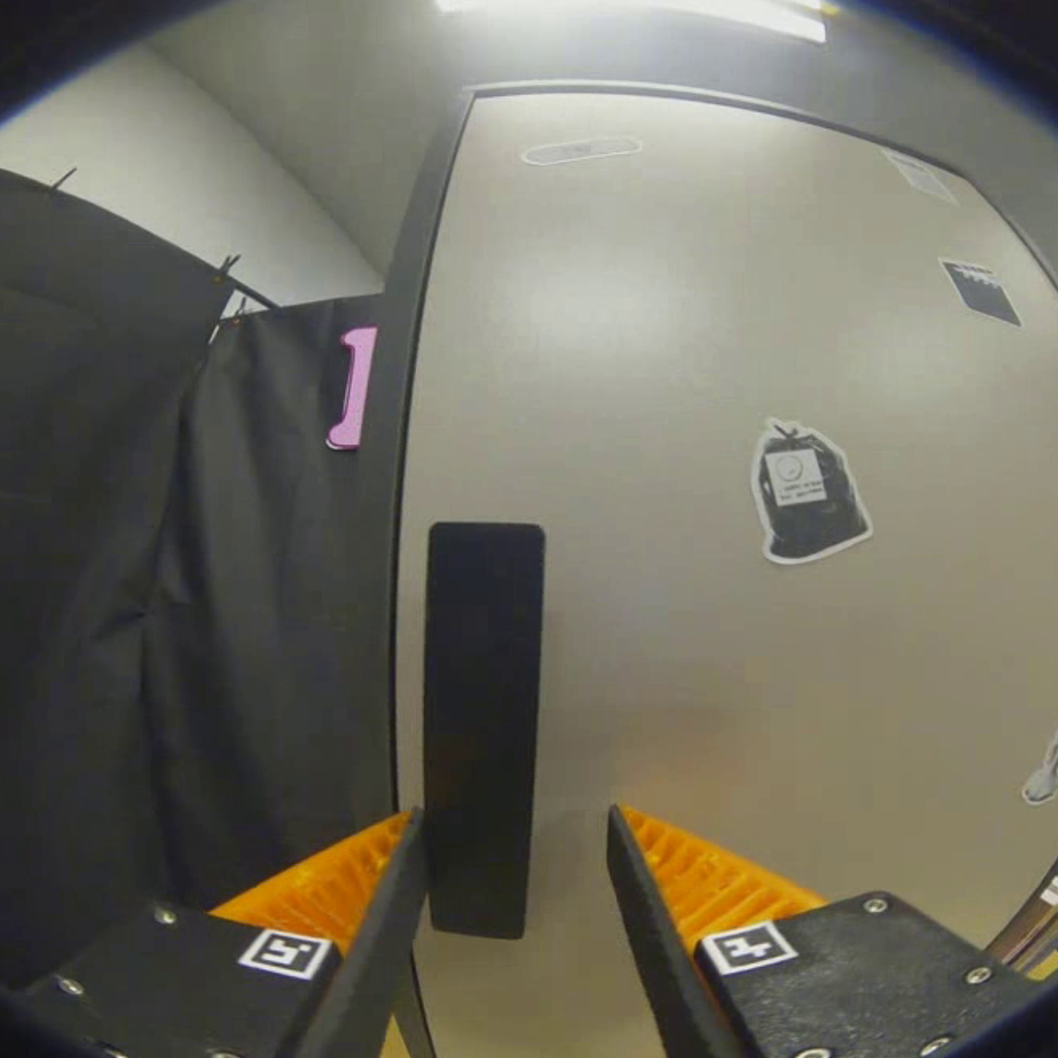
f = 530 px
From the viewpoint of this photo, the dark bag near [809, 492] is 151 mm away.
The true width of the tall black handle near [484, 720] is 30 mm.
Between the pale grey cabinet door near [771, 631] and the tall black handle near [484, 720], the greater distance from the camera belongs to the pale grey cabinet door.
